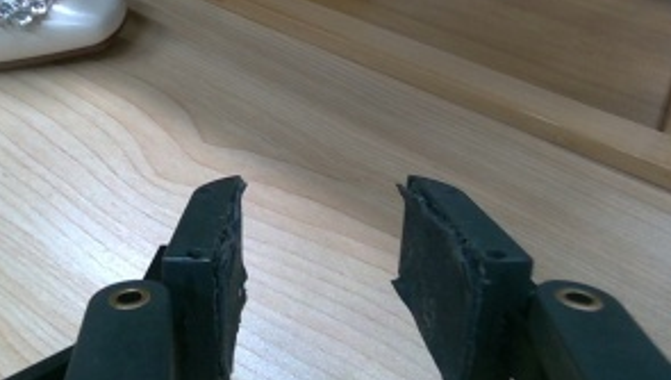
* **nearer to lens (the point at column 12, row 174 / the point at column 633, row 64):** The point at column 12, row 174
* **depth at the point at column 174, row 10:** 26 centimetres
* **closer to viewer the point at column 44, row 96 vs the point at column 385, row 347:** The point at column 385, row 347
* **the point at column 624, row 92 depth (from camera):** 24 centimetres
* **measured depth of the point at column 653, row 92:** 24 centimetres
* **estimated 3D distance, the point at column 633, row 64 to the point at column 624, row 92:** 2 centimetres
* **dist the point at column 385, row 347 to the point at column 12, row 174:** 16 centimetres
